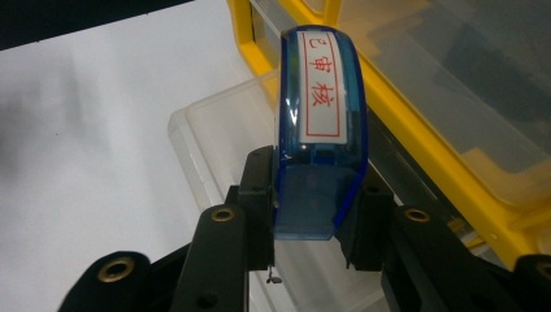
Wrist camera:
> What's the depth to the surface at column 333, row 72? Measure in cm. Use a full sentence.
The surface at column 333, row 72 is at a depth of 7.5 centimeters.
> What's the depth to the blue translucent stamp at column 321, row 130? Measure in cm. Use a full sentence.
The blue translucent stamp at column 321, row 130 is at a depth of 7.0 centimeters.
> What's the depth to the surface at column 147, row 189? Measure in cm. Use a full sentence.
The surface at column 147, row 189 is at a depth of 23.5 centimeters.
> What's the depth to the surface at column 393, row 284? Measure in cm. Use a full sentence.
The surface at column 393, row 284 is at a depth of 7.2 centimeters.
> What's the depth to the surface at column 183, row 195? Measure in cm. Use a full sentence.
The surface at column 183, row 195 is at a depth of 23.2 centimeters.
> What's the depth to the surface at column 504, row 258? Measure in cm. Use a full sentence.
The surface at column 504, row 258 is at a depth of 10.0 centimeters.
